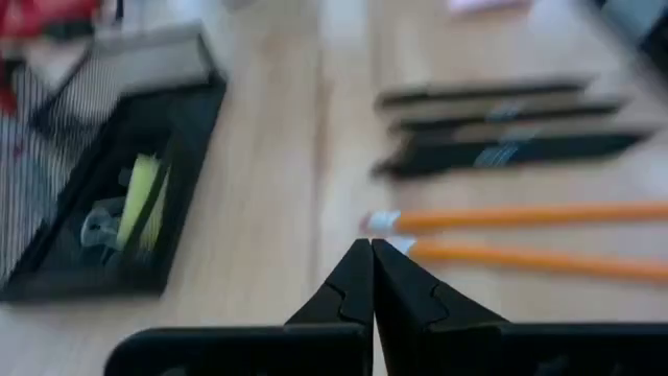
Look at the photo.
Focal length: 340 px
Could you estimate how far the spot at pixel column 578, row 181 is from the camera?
Approximately 19.8 cm
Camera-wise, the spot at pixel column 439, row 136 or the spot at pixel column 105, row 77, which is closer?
The spot at pixel column 439, row 136
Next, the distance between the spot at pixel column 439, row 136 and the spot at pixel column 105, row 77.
Approximately 29.0 cm
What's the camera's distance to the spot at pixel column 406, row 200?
Approximately 20.9 cm
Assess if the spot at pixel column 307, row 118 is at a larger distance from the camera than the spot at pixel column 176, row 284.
Yes
